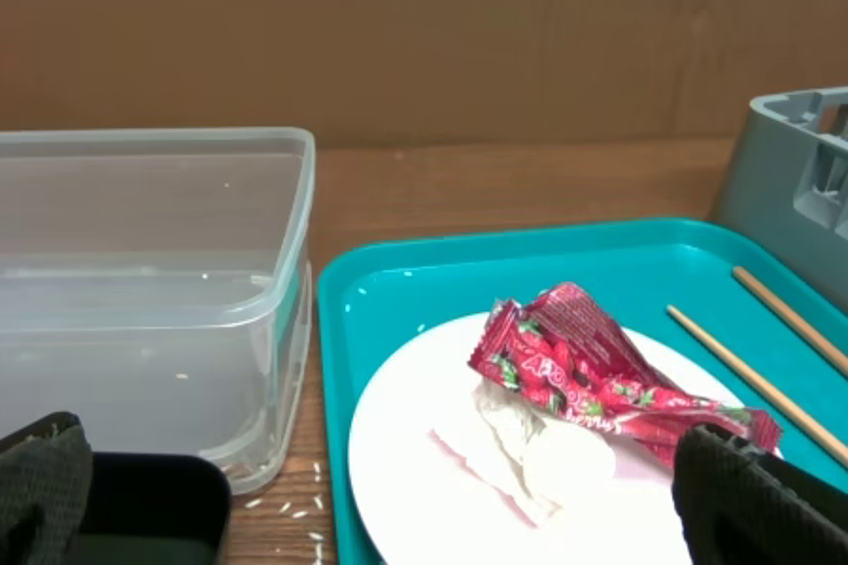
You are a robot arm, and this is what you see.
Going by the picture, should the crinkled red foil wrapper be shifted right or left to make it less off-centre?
left
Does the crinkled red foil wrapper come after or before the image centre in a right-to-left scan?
before
